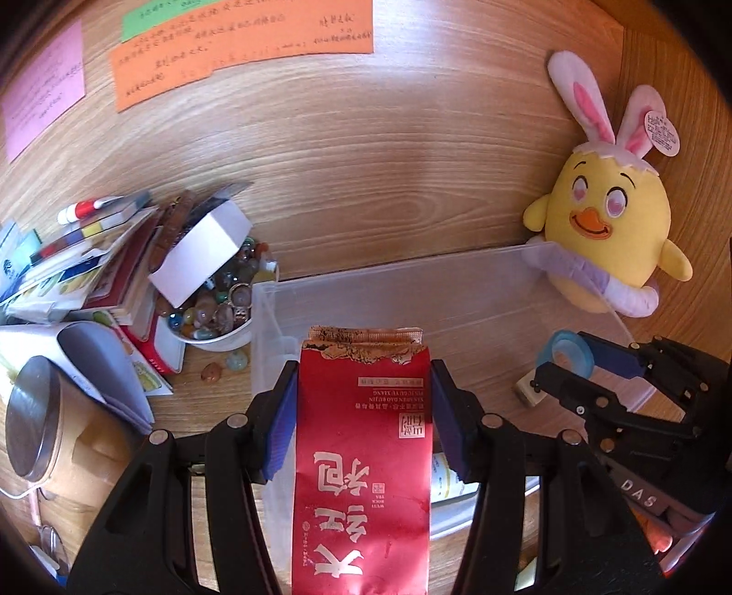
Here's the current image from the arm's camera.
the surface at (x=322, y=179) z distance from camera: 22 cm
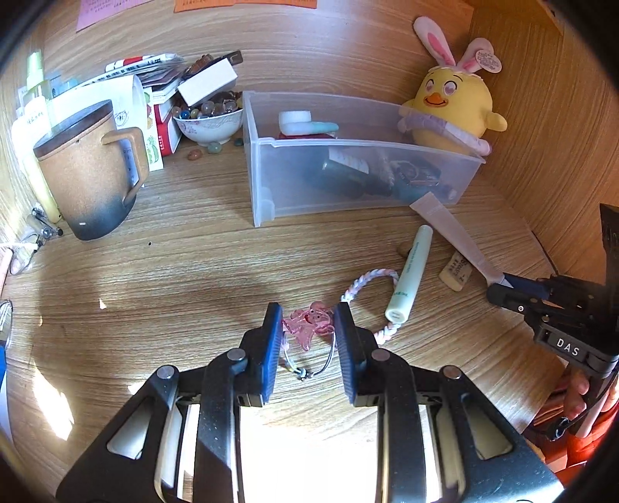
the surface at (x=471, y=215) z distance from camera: 26 cm
